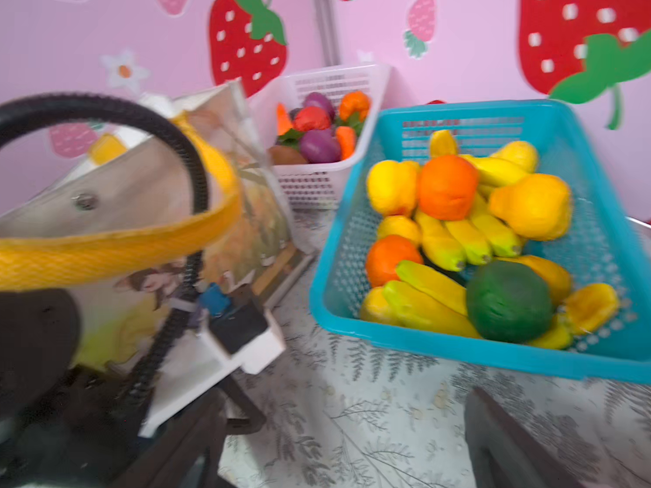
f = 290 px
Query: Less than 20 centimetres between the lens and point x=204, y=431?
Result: yes
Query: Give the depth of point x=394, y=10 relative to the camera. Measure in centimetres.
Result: 51.3 centimetres
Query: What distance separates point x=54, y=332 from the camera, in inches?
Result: 4.4 inches
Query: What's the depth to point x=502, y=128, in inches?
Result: 15.9 inches
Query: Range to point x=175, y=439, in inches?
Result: 3.0 inches
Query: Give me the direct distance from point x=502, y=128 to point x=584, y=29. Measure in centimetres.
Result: 12.6 centimetres
